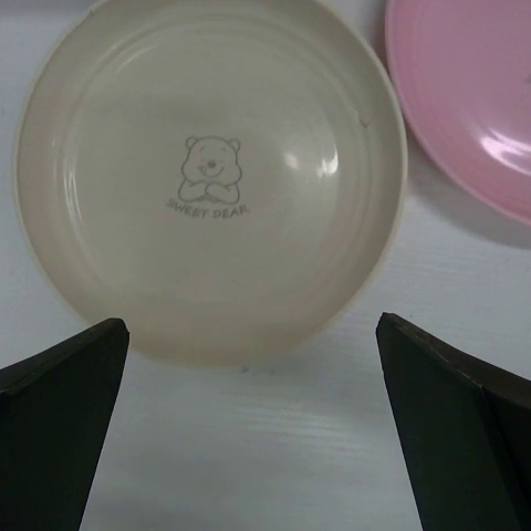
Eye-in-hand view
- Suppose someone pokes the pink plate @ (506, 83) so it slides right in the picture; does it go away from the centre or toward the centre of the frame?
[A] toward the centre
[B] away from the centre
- [B] away from the centre
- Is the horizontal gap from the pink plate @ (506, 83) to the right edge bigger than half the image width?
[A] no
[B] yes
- [A] no
